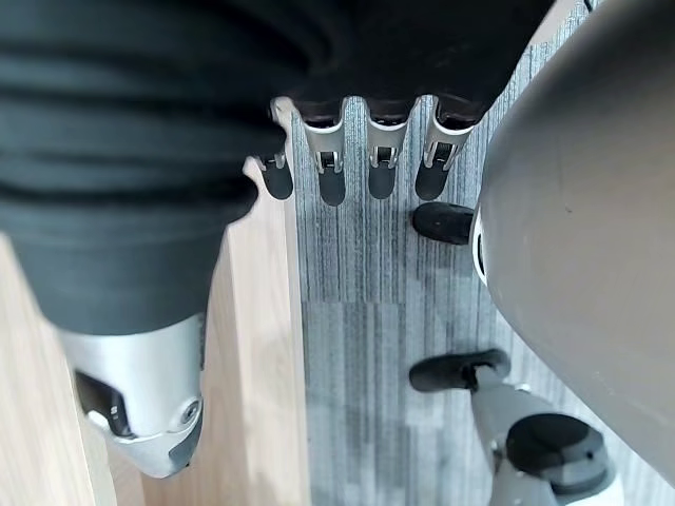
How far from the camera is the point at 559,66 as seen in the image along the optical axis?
0.301ft

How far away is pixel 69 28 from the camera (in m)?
0.039

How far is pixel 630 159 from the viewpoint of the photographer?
0.072 metres

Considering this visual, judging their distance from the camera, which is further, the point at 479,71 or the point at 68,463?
the point at 68,463

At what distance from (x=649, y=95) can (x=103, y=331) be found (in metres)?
0.122

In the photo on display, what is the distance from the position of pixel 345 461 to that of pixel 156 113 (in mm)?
727

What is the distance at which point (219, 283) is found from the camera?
557 mm

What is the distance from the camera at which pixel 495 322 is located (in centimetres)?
57.4

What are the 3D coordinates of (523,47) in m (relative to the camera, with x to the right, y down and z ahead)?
(0.043, -0.047, 0.070)

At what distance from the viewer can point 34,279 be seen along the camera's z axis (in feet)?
0.192

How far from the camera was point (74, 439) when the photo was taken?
0.225 m

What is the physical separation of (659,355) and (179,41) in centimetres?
11.1

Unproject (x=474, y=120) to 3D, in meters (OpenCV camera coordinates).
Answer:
(0.055, -0.053, 0.119)

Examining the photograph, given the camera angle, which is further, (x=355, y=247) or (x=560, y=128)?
(x=355, y=247)

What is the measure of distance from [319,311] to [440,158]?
0.486 metres

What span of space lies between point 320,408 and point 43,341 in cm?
51.6

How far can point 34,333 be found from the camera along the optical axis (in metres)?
0.209

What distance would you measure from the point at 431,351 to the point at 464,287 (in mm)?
130

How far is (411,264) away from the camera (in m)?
0.580

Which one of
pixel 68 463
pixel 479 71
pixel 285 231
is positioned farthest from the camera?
pixel 285 231

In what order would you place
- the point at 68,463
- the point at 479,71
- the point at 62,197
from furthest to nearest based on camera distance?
1. the point at 68,463
2. the point at 479,71
3. the point at 62,197

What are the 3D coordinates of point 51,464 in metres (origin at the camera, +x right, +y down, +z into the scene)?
(-0.188, 0.138, 0.229)

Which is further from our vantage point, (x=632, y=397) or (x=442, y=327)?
(x=442, y=327)
